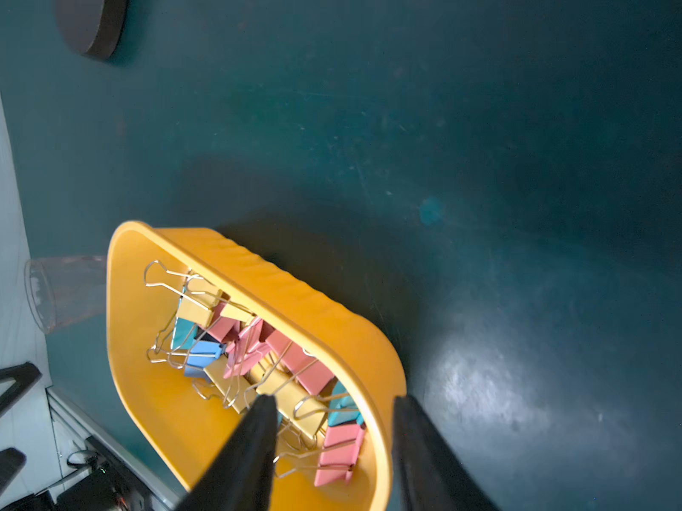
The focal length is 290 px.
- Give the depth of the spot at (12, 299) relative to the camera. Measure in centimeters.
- 51.8 cm
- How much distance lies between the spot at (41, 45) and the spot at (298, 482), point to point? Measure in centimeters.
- 60.5 cm
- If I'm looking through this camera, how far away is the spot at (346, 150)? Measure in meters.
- 0.180 m
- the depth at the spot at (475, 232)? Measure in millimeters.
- 153 mm
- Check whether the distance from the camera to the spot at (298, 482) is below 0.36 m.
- yes
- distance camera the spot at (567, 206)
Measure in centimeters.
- 13.3 cm
